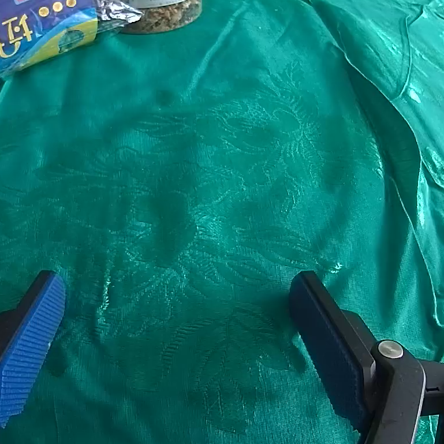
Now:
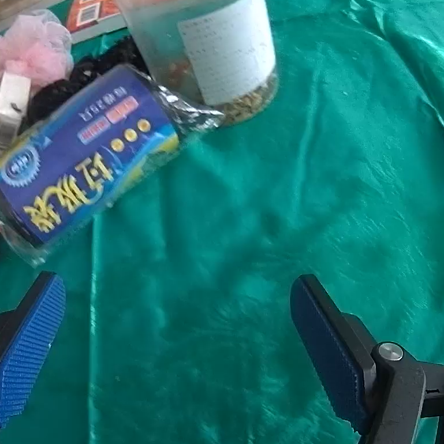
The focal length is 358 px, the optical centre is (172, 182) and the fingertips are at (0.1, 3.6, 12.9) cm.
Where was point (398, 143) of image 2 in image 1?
[301, 66]
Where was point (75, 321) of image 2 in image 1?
out of view
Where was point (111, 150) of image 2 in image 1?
[37, 15]
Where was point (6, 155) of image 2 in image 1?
out of view
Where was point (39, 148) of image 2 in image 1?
out of view
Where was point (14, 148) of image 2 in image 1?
out of view
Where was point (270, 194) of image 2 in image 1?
[169, 78]
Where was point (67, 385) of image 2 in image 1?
out of view
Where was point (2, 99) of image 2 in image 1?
out of view
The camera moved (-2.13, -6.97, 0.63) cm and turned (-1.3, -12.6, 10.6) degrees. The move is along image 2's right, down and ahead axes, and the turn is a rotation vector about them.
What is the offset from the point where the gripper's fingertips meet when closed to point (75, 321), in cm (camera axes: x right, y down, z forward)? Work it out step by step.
Same point in image 1: out of view, so can't triangulate
Depth ≈ 17.1 cm
Right of the camera ≈ -5.0 cm
Down from the camera ≈ 7.2 cm
From the fingertips = (right, down, depth) − fingertips = (-5.0, 7.2, 17.1) − (0.1, 3.6, 12.9) = (-5.1, 3.6, 4.2) cm
Would the fingertips close on that exact spot? no
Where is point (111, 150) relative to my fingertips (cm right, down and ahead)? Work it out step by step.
Same point in image 1: (37, 15)
Lens distortion: too large to triangulate
Depth ≈ 17.9 cm
Right of the camera = (x − centre x) × depth / focal length = (111 − 172) × 17.9 / 358 = -3.0 cm
Down from the camera = (y − centre y) × depth / focal length = (150 − 182) × 17.9 / 358 = -1.6 cm
From the fingertips = (right, down, depth) − fingertips = (-3.0, -1.6, 17.9) − (0.1, 3.6, 12.9) = (-3.1, -5.2, 5.0) cm
Would the fingertips close on that exact spot? no
